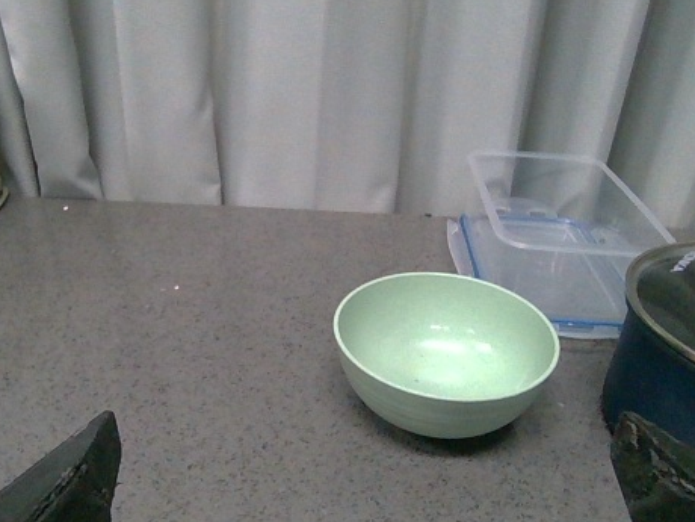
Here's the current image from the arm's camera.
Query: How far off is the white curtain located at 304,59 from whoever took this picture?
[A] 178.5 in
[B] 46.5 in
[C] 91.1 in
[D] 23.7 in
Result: [D] 23.7 in
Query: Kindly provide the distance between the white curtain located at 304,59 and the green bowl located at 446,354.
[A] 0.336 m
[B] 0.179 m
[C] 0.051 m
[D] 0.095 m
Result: [A] 0.336 m
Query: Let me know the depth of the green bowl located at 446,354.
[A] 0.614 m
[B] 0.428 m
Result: [B] 0.428 m
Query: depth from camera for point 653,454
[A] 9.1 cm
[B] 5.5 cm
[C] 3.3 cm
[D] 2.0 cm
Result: [A] 9.1 cm
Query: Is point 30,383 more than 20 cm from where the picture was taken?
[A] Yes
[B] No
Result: [A] Yes
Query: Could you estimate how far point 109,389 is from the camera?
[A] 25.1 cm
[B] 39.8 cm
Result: [B] 39.8 cm
